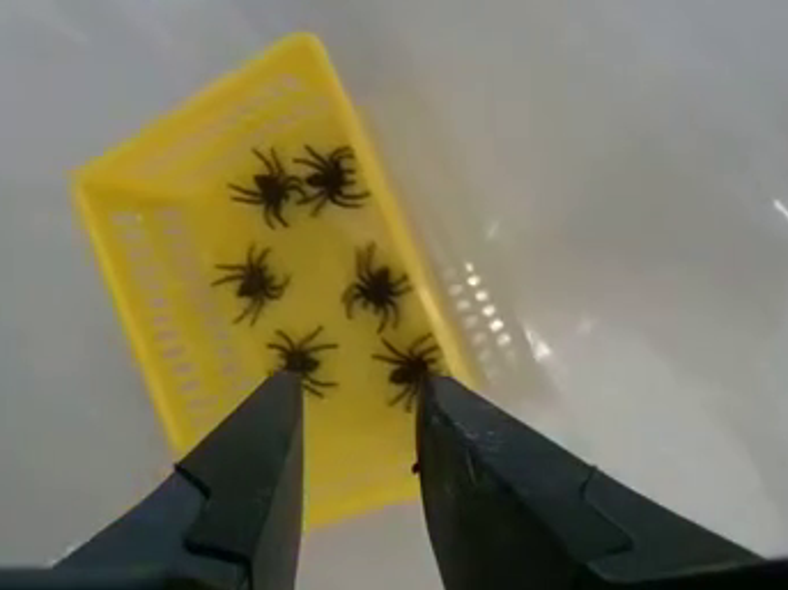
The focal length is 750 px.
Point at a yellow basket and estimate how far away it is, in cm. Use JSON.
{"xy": [168, 226], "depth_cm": 31.1}
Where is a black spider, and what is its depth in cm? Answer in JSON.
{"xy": [260, 290], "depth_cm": 31.3}
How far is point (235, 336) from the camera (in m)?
0.317
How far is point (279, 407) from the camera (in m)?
0.092
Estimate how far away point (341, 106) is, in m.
0.237
